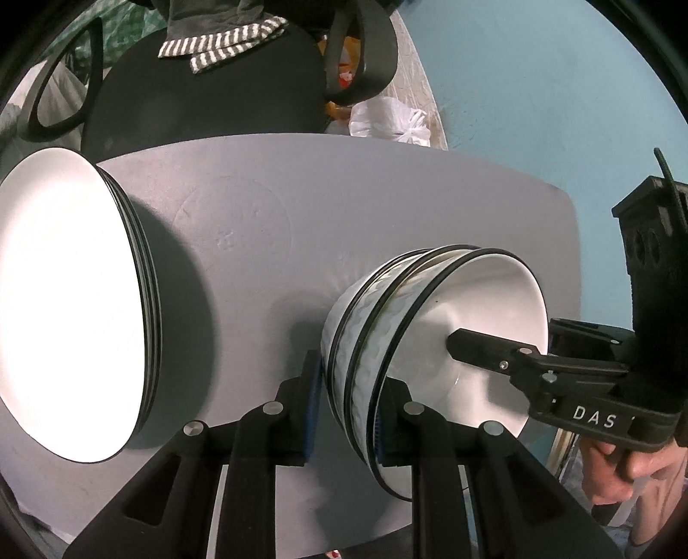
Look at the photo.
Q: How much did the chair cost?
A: Can't tell from the photo.
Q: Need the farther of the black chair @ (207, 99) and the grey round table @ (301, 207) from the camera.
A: The black chair.
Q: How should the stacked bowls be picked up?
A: Grip the stack firmly but gently by the sides and keep it steady so that none slip out.
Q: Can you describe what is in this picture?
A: Black grippers hold a stack of white, dark-rimmed bowls over a grey table, with a stack of white plates on the left and a black chair behind.
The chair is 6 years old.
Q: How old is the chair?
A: 6 years old.
